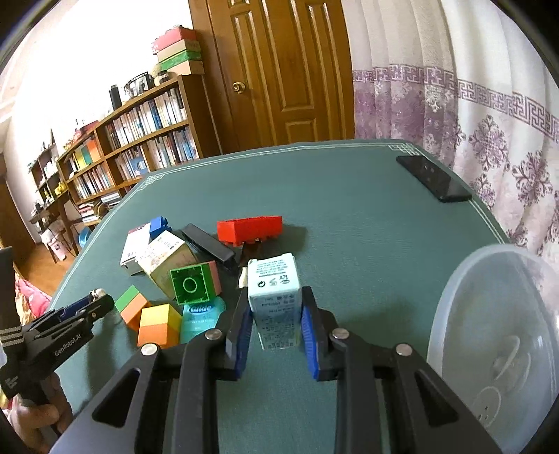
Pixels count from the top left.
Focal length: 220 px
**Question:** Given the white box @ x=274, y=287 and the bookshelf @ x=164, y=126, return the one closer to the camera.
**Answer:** white box

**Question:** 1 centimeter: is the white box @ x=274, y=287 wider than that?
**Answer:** Yes

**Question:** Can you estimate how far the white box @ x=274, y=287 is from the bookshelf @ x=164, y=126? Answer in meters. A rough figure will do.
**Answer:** 1.34

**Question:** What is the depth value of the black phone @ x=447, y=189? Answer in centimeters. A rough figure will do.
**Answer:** 25

